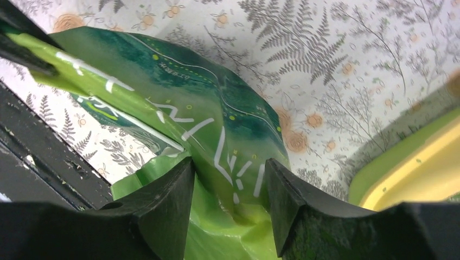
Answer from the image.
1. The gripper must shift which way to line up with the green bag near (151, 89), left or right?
left
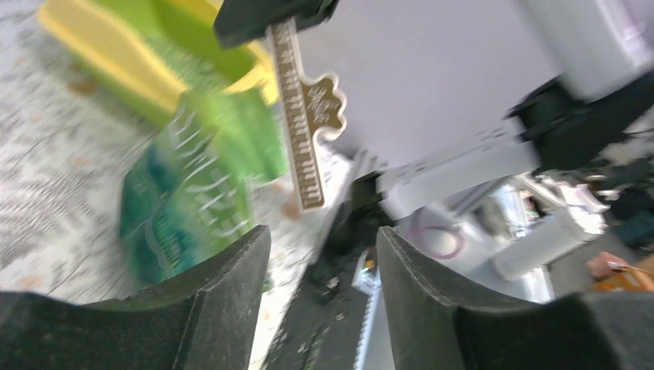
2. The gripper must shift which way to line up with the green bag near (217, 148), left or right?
left
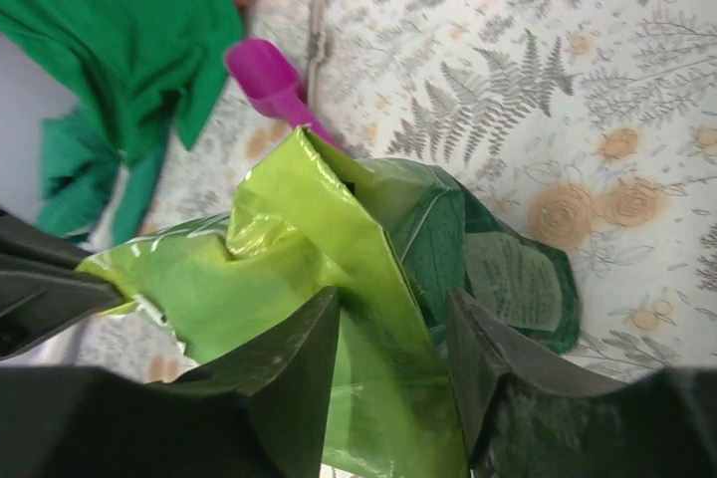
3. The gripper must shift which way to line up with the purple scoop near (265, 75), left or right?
left
